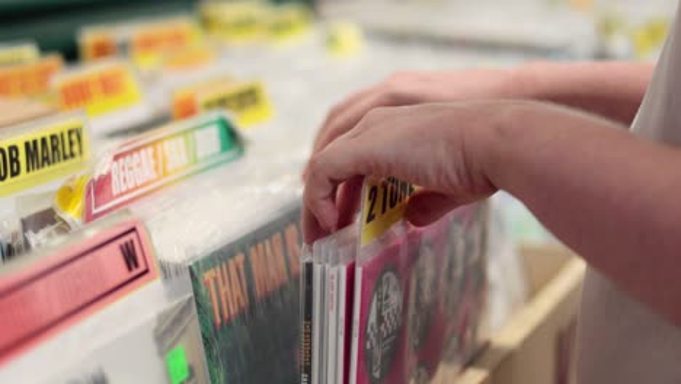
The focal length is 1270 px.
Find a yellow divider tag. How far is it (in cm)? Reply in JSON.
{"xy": [98, 89], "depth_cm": 122.0}
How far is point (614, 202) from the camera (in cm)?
71.1
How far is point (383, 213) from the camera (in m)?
0.848
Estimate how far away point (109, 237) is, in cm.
75.5
